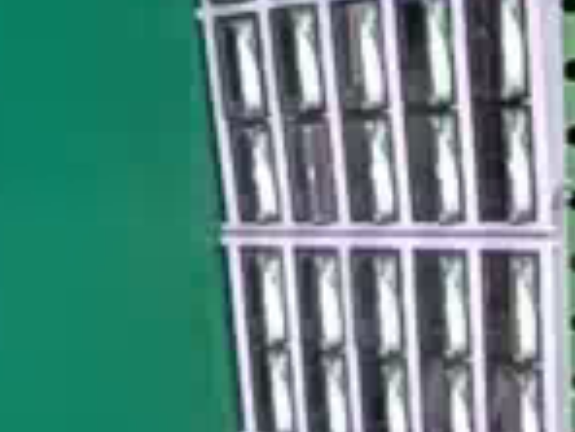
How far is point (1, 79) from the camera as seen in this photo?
405 millimetres

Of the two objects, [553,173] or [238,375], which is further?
[238,375]

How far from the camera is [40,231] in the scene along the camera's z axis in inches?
17.11

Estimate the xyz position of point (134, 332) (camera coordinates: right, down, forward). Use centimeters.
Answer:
(-9.7, 7.4, 52.9)

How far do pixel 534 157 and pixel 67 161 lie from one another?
288 mm

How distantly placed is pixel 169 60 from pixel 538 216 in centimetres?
25.5

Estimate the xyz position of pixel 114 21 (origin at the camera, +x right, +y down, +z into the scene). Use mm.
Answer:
(-106, -121, 510)

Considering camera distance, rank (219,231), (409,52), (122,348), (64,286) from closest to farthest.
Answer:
1. (64,286)
2. (122,348)
3. (409,52)
4. (219,231)

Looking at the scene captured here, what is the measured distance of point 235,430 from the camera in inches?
26.73

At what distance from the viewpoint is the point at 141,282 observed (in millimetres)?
537

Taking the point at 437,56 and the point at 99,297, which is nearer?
the point at 99,297

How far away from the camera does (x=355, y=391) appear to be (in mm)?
636

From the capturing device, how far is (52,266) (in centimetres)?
44.5

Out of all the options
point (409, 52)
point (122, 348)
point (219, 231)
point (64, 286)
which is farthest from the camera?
point (219, 231)

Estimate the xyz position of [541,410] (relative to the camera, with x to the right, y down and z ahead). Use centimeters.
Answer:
(15.9, 12.6, 59.6)

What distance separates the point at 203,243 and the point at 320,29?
172 mm

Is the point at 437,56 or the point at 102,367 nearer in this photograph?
the point at 102,367

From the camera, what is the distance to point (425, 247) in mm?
597

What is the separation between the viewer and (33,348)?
0.428 meters

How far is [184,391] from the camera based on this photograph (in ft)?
1.952

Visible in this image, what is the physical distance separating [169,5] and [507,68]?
0.218 metres

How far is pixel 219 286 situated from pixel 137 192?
138 mm

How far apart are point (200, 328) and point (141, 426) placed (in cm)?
10.2
